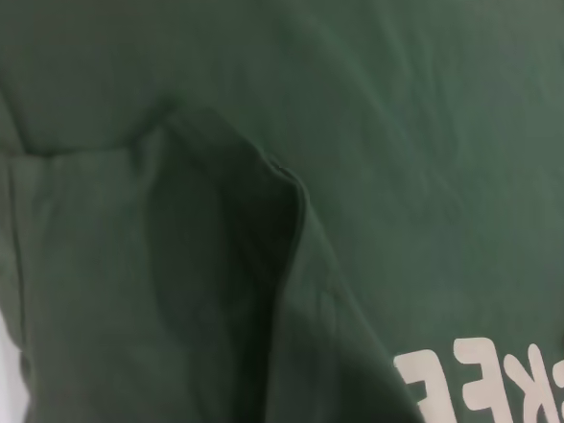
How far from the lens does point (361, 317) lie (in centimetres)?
24.2

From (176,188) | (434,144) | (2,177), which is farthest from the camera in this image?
(434,144)

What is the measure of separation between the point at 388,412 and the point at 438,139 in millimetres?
159

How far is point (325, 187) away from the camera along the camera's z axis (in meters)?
0.26

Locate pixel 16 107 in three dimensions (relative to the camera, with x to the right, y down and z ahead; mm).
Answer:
(-86, -33, 189)

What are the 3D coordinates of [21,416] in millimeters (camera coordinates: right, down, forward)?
(-72, 57, 161)

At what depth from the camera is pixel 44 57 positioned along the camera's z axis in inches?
7.93

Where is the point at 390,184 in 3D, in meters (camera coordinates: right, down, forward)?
(0.053, -0.013, 0.286)

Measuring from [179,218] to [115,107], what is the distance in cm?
4.6

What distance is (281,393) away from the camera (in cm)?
20.8

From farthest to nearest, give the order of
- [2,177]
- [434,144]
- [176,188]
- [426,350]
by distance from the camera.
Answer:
[434,144], [426,350], [176,188], [2,177]

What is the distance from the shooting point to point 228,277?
0.21 m

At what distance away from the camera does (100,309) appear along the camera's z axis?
17.8cm

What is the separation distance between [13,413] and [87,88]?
0.360 feet

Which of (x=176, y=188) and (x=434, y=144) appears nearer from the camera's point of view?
(x=176, y=188)

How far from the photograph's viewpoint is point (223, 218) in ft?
0.73

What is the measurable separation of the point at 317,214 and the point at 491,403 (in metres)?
0.12

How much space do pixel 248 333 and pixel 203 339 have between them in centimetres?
1.9

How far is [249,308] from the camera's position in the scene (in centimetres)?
21.4

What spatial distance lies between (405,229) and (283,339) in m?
0.10

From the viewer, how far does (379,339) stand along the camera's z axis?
0.811ft

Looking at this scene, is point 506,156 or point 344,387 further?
point 506,156
